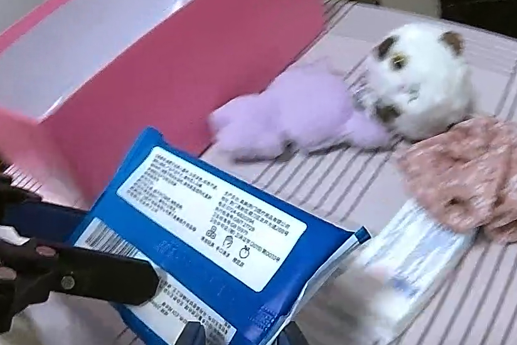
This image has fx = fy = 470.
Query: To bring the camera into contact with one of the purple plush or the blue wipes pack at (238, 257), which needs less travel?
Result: the blue wipes pack
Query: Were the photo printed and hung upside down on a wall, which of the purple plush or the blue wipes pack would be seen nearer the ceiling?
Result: the blue wipes pack
